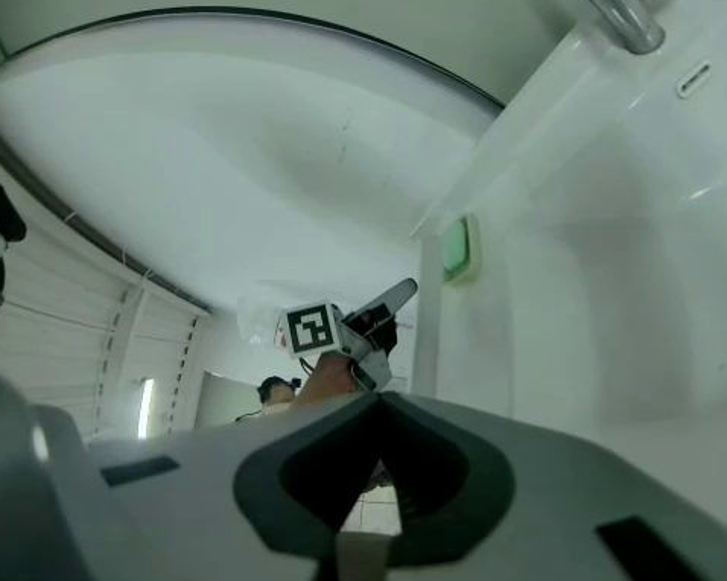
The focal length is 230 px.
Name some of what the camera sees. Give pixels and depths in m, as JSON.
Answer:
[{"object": "dish", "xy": [457, 247], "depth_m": 0.362}]

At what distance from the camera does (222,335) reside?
3473 mm

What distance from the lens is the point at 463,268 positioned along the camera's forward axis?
1.144 feet

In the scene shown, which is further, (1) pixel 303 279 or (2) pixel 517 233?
(1) pixel 303 279

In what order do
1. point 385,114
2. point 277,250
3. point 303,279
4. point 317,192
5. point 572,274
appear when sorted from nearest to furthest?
point 572,274 → point 385,114 → point 317,192 → point 277,250 → point 303,279

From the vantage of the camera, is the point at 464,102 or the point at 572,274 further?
the point at 464,102

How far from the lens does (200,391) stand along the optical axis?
3392 millimetres

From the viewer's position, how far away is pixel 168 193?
565 mm

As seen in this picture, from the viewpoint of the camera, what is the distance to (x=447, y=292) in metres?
0.401

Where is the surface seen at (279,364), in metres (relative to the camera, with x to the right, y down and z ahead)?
(-1.325, 1.159, 3.452)

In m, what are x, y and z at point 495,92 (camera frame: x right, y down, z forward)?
(0.241, -0.368, 0.304)

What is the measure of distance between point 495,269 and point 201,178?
0.682 metres

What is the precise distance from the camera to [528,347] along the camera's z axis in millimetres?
240

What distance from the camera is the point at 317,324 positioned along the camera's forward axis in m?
0.284

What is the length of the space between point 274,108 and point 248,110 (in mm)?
49

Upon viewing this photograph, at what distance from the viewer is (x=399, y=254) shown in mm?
668

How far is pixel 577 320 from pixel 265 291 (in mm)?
1439

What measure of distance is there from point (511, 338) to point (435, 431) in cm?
24.3
